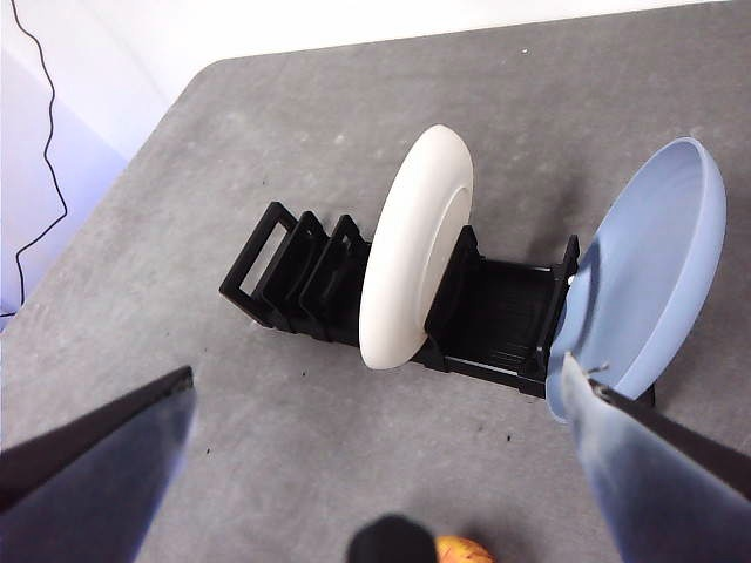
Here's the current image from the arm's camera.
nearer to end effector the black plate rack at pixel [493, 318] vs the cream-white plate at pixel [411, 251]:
the cream-white plate
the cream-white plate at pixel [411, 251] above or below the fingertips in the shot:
above
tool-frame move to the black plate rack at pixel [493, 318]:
right: 10 centimeters, down: 14 centimeters, forward: 32 centimeters
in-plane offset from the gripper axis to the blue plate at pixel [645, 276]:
right: 18 centimeters, down: 6 centimeters
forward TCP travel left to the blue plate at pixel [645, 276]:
22 centimeters
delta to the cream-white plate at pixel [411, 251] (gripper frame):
right: 2 centimeters, down: 3 centimeters, forward: 21 centimeters
